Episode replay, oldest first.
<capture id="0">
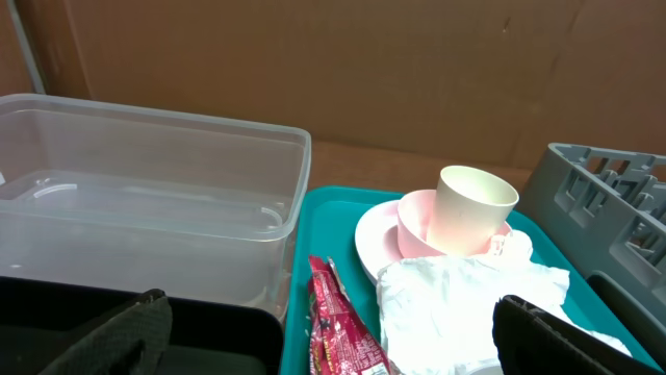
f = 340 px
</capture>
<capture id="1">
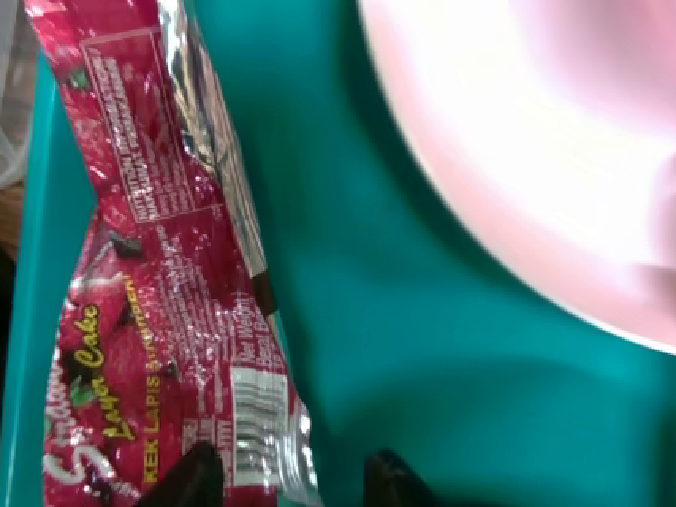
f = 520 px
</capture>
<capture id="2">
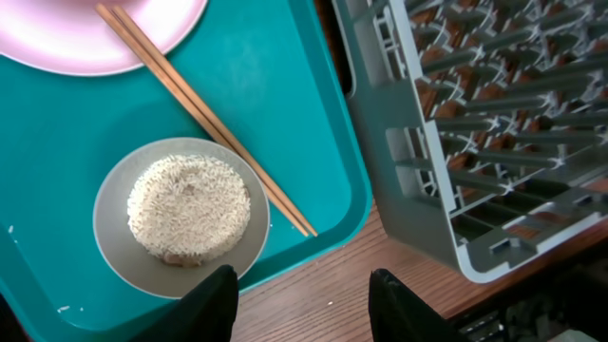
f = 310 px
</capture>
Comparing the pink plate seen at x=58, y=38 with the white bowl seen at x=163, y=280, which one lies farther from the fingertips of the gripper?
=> The pink plate.
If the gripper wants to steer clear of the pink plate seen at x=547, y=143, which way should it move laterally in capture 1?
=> Left.
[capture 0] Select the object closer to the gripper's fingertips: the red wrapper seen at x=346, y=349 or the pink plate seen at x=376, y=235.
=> The red wrapper.
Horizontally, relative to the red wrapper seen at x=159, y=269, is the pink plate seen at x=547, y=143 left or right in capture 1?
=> Right.
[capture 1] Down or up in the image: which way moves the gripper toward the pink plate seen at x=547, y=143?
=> Up.
